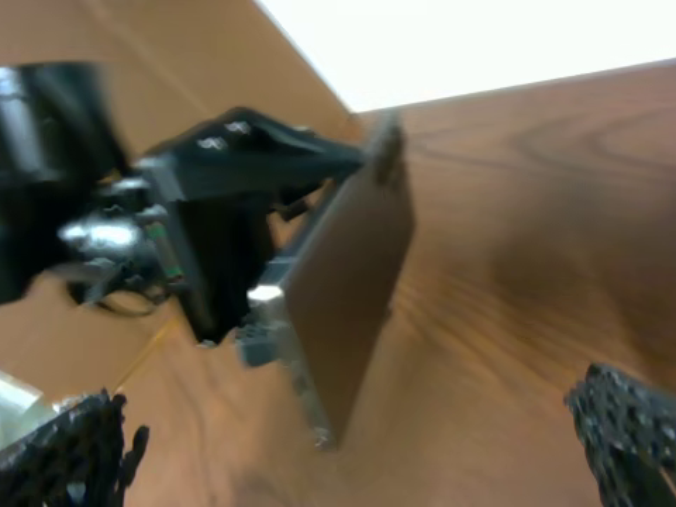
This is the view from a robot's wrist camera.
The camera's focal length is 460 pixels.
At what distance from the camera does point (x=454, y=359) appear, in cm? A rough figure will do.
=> 37 centimetres.
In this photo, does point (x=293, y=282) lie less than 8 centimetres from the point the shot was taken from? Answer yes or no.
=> No.
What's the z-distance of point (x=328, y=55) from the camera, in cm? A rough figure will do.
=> 83 centimetres.
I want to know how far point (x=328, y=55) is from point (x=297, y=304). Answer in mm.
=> 790 millimetres.
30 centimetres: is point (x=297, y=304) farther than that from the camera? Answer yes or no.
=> No.
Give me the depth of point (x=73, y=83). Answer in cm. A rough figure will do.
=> 23 centimetres.
